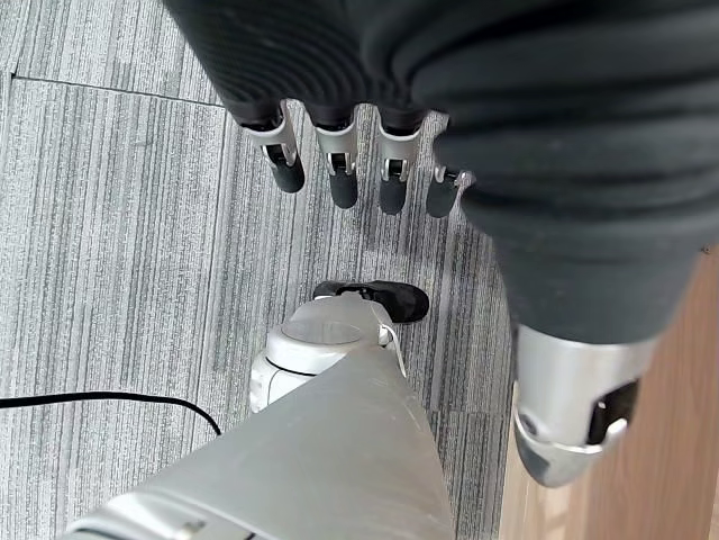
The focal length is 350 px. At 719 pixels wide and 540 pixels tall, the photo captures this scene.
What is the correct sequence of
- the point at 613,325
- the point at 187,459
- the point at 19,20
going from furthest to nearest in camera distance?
the point at 19,20 → the point at 187,459 → the point at 613,325

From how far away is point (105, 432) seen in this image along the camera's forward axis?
21.30 inches

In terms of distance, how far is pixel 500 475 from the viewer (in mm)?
611

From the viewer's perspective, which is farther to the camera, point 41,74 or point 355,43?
point 41,74

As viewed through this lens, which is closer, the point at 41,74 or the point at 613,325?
the point at 613,325

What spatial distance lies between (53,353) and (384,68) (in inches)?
26.82

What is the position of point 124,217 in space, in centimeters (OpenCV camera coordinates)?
(-36.9, -11.0, 54.0)

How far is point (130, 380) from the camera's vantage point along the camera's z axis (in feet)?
1.78

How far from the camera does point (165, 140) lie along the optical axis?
1.781 ft

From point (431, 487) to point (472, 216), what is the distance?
9.6 centimetres

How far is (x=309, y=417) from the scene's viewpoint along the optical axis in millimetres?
123

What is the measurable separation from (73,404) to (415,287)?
21.76 inches

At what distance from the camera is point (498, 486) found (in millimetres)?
611

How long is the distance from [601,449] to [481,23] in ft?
0.28

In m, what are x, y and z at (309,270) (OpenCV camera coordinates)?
(-0.094, -0.031, 0.568)

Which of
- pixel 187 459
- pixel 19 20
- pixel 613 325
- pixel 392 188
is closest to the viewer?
pixel 613 325

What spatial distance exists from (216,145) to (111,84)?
0.17 metres

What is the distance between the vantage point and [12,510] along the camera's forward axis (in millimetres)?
525

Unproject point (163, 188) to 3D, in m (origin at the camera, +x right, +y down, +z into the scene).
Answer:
(-0.313, -0.155, 0.544)

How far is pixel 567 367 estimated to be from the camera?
2.75 inches

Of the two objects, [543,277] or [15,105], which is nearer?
[543,277]

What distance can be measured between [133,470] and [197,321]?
0.812ft

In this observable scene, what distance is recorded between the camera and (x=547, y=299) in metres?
0.07
